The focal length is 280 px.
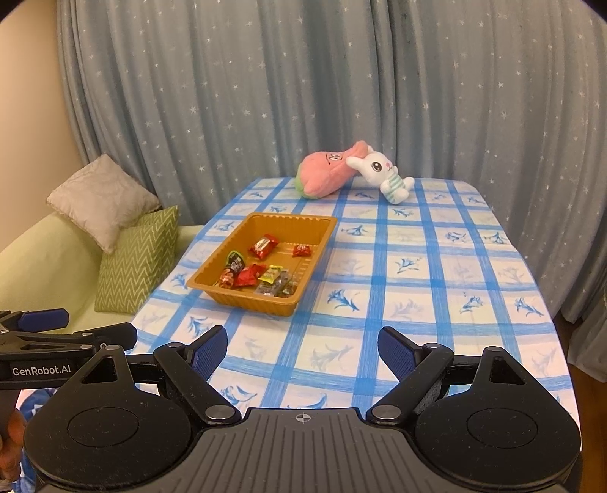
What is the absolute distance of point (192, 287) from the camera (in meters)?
0.474

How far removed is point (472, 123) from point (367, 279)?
2.463 feet

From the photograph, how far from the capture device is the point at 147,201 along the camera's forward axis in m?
1.232

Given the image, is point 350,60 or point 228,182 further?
point 228,182

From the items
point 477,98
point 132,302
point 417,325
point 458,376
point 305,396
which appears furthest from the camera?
point 132,302

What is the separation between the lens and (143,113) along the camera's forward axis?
1023 mm

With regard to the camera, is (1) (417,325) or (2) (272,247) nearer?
(1) (417,325)

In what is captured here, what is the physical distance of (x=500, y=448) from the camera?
0.037 meters

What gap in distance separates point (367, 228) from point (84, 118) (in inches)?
58.96

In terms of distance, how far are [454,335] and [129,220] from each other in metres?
1.287

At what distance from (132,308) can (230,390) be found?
2.687ft

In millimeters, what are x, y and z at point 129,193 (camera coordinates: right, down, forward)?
(-828, -331, 1145)

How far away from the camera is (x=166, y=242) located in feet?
3.674

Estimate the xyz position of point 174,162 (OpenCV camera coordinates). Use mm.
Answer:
(-613, -477, 1200)

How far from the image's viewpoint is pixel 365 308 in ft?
1.552

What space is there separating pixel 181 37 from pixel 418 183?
106.1cm

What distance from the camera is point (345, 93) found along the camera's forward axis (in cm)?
82.3

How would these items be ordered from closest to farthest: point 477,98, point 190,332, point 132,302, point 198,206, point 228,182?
point 190,332
point 477,98
point 132,302
point 228,182
point 198,206

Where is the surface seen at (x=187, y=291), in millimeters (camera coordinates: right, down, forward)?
(-242, 60, 564)

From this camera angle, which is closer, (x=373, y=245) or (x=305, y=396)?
(x=305, y=396)

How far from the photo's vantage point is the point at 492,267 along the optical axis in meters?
0.503

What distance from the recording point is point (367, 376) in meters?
0.368

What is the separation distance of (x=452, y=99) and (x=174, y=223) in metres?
1.219
